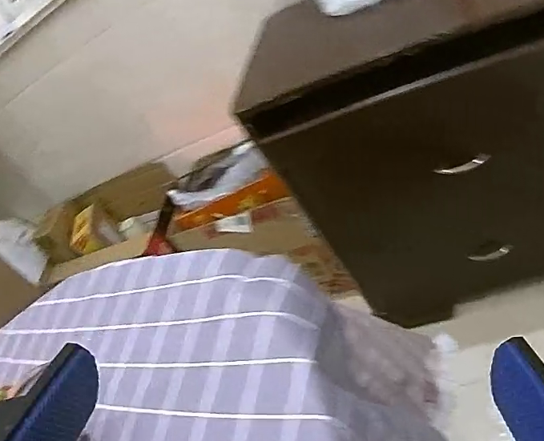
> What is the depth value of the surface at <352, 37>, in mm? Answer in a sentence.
From the viewpoint of this photo, the surface at <352, 37> is 733mm away.
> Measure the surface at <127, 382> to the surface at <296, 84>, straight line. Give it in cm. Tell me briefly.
Straight-line distance, the surface at <127, 382> to the surface at <296, 84>: 50.5cm.
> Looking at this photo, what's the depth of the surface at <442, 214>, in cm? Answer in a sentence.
Along the camera's viewing axis, the surface at <442, 214> is 83.7cm out.
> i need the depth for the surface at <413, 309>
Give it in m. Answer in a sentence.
The distance from the camera to the surface at <413, 309> is 1.065m.
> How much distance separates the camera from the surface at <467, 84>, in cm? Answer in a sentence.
Seen from the camera, the surface at <467, 84> lies at a depth of 63.4cm.
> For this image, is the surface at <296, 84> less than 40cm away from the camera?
No.
